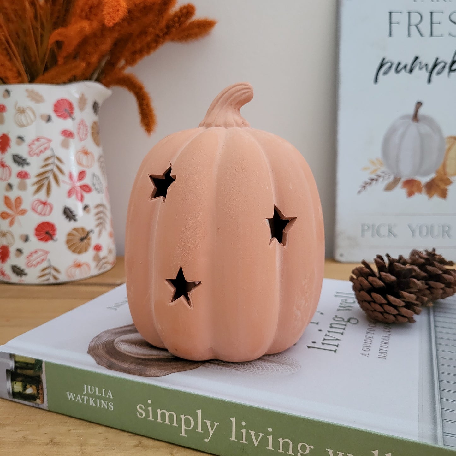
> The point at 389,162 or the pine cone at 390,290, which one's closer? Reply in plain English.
For the pine cone at 390,290 versus the point at 389,162, closer to the camera is the pine cone at 390,290.
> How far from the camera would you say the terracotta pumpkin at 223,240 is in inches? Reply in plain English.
Seen from the camera, the terracotta pumpkin at 223,240 lies at a depth of 12.5 inches.
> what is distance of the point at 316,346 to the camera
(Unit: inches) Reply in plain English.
The point at 316,346 sits 14.0 inches from the camera.
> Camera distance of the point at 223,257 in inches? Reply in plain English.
From the lens, the point at 223,257 is about 12.5 inches away.
